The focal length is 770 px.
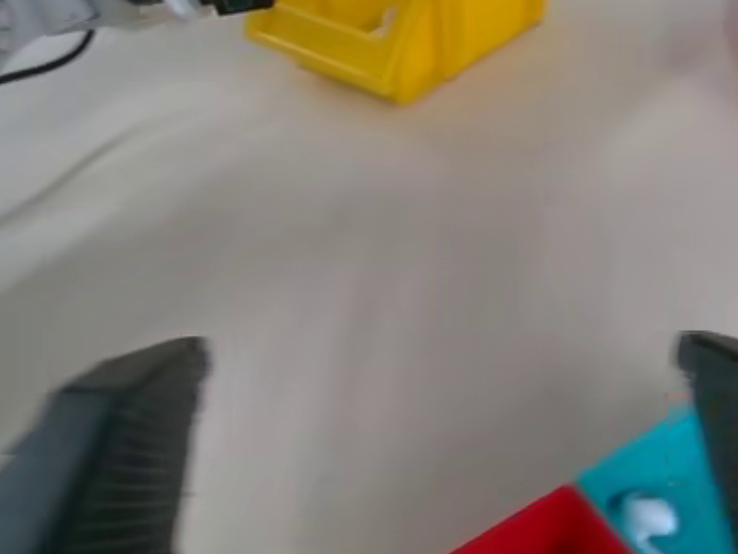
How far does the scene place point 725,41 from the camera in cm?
45.7

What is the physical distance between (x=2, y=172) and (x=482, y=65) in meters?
0.283

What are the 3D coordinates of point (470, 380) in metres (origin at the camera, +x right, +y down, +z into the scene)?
(0.039, 0.039, 0.289)

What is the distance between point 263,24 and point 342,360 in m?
0.245

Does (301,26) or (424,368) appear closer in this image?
(424,368)

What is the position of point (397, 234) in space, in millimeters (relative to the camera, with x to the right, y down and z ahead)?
(14, -20, 359)

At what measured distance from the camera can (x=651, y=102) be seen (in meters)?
0.419

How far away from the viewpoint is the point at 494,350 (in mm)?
299

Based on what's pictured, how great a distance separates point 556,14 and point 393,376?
32.2 centimetres

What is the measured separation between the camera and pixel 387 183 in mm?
387

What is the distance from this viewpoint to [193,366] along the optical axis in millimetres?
99

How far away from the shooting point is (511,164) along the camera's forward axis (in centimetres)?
38.8

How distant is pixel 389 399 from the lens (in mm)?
286

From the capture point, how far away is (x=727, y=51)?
44.9 cm

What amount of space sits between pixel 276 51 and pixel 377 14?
8.6cm

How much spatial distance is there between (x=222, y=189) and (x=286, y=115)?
7.0cm

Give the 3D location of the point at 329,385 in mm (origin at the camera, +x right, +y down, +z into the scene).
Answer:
(-15, 42, 295)

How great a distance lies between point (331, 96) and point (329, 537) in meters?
0.282

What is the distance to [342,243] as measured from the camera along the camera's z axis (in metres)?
0.357

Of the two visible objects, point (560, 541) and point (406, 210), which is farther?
point (406, 210)
